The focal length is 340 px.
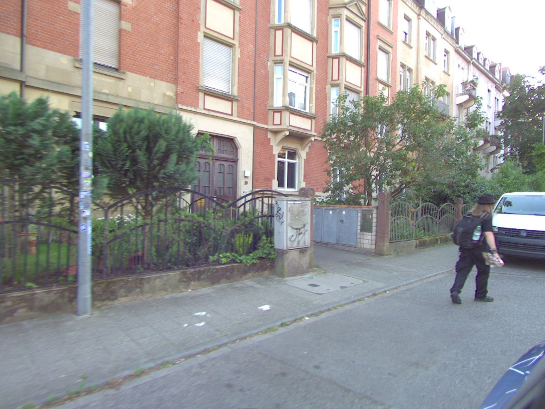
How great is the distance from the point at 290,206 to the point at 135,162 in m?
2.98

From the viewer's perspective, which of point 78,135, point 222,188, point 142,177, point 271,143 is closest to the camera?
point 78,135

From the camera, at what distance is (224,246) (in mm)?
7423

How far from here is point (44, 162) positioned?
3.86m

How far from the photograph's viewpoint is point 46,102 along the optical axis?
4.34 meters

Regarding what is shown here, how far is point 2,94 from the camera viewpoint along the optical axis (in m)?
4.10

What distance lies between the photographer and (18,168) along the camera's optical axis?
402 cm

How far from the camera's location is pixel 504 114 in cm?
3447

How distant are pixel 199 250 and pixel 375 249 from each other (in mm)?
6101

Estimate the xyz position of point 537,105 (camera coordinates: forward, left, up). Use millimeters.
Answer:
(29482, -21822, 7903)

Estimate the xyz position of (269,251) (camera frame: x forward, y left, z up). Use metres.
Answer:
(6.60, 0.05, -0.88)

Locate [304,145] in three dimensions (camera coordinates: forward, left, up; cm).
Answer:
(1653, -155, 278)

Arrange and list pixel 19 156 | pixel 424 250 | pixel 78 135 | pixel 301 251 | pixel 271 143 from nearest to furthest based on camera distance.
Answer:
pixel 19 156
pixel 78 135
pixel 301 251
pixel 424 250
pixel 271 143

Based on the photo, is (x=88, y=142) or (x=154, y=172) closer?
(x=88, y=142)

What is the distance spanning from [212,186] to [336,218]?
194 inches

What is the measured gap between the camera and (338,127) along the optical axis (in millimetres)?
11215

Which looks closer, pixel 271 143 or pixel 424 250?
pixel 424 250

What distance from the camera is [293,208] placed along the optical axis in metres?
6.60

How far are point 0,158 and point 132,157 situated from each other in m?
1.56

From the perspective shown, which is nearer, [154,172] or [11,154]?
[11,154]

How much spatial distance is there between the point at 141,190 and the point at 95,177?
812 millimetres

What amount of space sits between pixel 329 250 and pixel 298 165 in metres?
7.46

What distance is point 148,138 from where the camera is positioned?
4.87m
